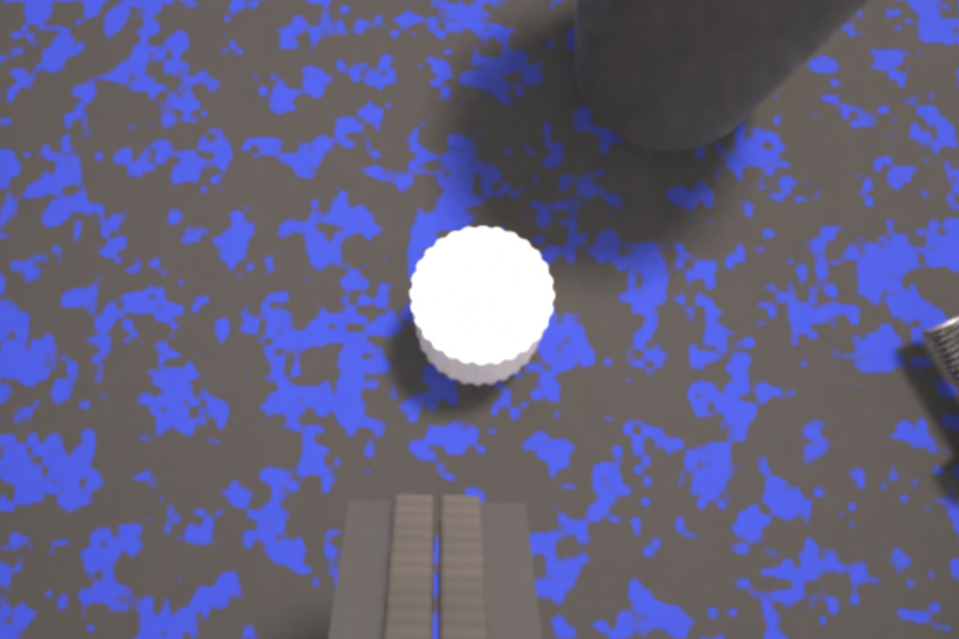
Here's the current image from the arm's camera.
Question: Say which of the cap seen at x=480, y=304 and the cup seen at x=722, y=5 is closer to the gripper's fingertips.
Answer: Go with the cap.

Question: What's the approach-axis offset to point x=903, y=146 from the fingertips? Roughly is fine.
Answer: About 0.13 m.

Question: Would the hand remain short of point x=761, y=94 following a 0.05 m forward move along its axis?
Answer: yes

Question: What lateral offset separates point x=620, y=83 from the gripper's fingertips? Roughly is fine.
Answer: My estimate is 0.05 m to the right.

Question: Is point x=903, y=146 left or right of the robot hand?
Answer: Hmm, right.

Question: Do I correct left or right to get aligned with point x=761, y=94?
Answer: Looks like right.

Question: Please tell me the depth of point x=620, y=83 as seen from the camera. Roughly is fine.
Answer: The camera is 0.20 m from point x=620, y=83.

